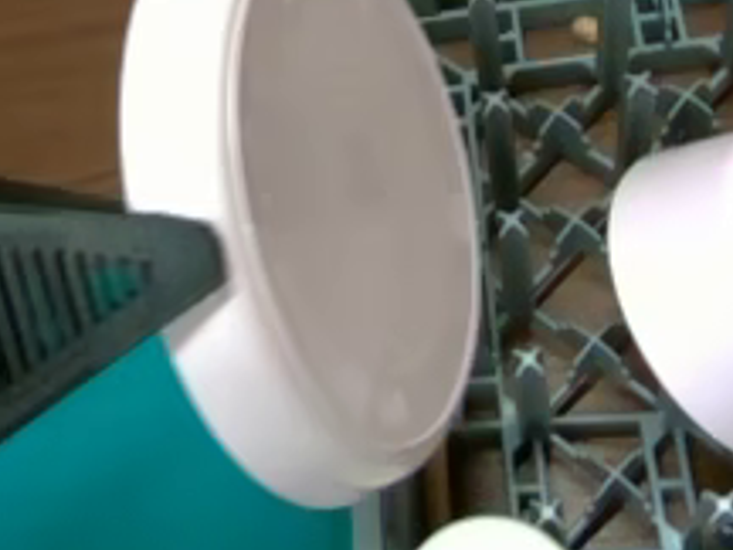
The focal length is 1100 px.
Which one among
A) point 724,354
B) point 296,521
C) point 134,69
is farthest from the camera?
point 296,521

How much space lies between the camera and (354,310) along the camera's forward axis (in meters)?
0.319

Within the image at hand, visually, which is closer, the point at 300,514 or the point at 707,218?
the point at 707,218

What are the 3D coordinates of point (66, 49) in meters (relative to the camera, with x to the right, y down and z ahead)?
(-0.172, -0.129, 0.605)

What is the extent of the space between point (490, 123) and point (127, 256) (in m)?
0.271

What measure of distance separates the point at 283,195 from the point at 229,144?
0.032 meters

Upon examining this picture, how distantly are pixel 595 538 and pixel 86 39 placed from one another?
37.1cm

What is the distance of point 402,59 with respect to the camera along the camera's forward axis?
371mm

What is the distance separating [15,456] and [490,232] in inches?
9.47

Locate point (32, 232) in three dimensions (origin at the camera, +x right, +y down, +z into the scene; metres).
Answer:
(-0.076, -0.009, 0.241)

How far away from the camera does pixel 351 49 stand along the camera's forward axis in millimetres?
339

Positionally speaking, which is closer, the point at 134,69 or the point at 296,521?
the point at 134,69

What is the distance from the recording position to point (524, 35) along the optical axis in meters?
0.548

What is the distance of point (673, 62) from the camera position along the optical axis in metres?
0.521

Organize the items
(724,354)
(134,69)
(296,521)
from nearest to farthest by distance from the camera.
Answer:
(134,69)
(724,354)
(296,521)

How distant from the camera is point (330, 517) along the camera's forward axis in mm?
473

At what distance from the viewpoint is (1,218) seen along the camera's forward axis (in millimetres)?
239

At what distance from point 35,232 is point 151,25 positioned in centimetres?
6.2

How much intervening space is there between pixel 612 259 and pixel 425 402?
93 mm

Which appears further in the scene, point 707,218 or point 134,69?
point 707,218

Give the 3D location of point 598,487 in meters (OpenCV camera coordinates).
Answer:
(0.086, 0.081, 0.458)

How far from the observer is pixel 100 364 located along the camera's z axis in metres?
0.249

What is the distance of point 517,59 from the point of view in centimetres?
53.8
